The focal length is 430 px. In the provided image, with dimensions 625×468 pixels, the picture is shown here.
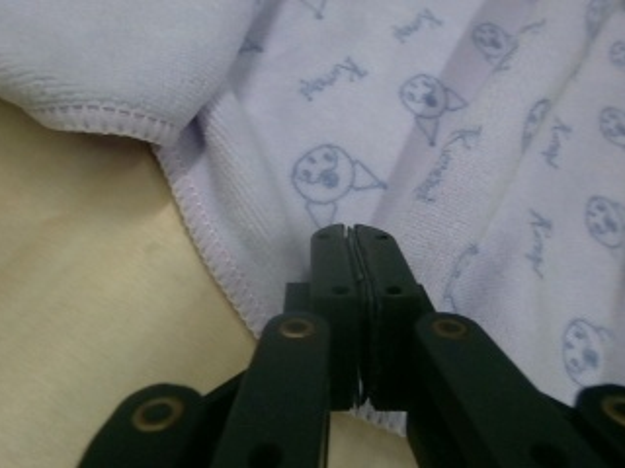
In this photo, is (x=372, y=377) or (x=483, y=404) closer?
(x=483, y=404)

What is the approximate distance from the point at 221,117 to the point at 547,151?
147mm

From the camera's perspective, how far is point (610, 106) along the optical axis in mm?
211

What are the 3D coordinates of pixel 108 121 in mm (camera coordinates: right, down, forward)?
(-48, -26, 98)

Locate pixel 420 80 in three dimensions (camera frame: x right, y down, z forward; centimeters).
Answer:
(4.5, -6.4, 17.7)

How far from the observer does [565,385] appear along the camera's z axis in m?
0.154

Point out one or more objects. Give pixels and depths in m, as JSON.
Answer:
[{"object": "towel", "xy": [502, 147], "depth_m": 0.173}]

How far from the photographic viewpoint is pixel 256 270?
0.118 metres

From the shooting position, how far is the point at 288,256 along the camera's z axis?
0.120 metres

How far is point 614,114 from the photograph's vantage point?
0.210 metres

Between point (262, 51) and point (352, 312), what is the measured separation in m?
0.122

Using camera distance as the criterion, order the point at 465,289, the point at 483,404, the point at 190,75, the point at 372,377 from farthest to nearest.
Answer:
the point at 465,289, the point at 190,75, the point at 372,377, the point at 483,404

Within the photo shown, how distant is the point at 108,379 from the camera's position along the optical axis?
12.1 centimetres

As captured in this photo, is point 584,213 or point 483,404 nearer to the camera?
point 483,404

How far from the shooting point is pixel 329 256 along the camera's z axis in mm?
94

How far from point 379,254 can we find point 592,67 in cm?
19.9

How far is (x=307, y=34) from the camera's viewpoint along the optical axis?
0.560 ft

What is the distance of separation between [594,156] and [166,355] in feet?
0.669
